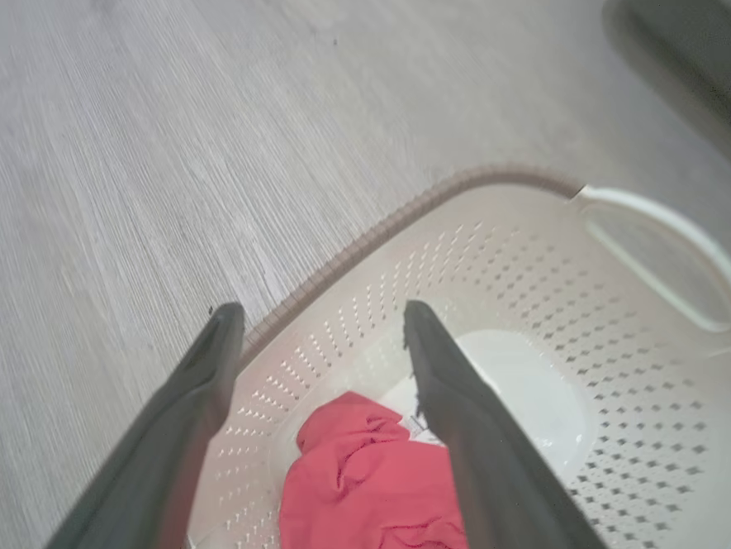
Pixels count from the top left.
The point at [646, 519] has a depth from the camera of 24.5 centimeters.
Of the point at [37, 446] and the point at [163, 110], the lower depth value goes to the point at [37, 446].
The camera sees the point at [637, 59] at a depth of 47.9 centimeters.
Looking through the camera, the point at [692, 488] is about 23.4 centimeters away.
